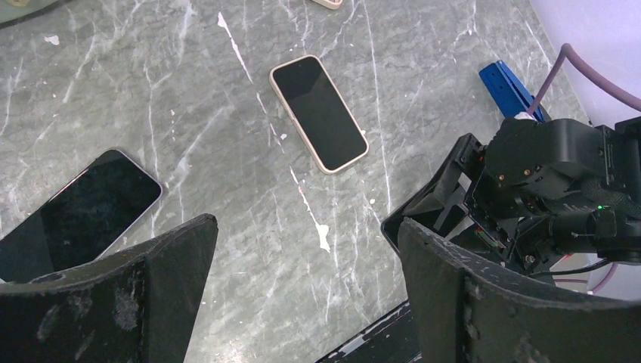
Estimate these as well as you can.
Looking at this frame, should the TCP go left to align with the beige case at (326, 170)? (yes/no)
no

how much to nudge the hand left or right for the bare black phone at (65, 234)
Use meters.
Looks like 0.23 meters to the left.

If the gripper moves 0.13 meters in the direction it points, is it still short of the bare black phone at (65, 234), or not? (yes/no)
no

